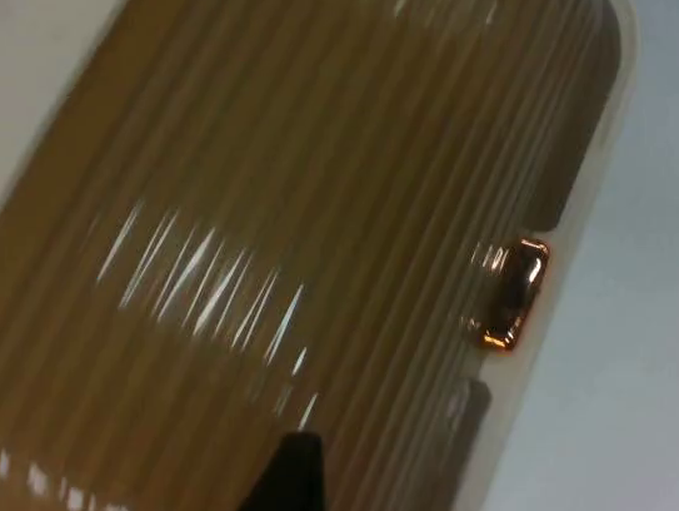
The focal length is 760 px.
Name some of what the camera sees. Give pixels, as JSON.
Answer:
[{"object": "ribbed lid", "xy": [288, 233]}, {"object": "handle", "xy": [512, 296]}]

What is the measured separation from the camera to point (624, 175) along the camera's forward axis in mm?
430

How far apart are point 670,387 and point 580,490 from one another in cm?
6.8

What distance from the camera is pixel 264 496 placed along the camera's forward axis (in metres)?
0.095

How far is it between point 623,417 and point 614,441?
0.042 feet

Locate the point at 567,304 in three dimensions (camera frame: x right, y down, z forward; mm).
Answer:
(121, 26, 409)

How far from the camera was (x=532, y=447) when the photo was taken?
384 mm

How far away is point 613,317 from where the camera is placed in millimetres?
400

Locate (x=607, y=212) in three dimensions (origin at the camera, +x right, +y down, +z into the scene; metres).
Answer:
(0.147, -0.024, 0.424)

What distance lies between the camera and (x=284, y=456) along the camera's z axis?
0.352 ft

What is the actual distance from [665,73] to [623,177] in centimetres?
7.2

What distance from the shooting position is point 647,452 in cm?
37.1

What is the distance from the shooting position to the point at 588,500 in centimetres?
36.9

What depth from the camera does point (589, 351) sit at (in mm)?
396

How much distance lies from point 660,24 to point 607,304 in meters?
0.181
